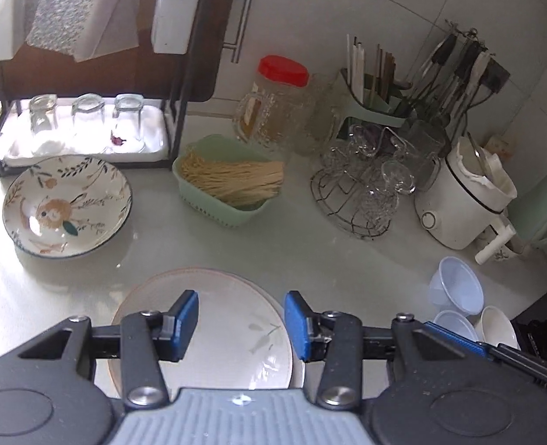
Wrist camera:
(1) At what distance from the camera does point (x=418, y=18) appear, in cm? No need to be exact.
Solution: about 57cm
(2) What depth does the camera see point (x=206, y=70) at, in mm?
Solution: about 485mm
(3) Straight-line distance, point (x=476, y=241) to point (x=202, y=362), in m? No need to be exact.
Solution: about 0.68m
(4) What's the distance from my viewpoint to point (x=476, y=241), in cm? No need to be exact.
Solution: about 69cm
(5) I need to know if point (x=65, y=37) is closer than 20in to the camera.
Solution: yep
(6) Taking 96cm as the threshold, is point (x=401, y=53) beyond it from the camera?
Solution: nope
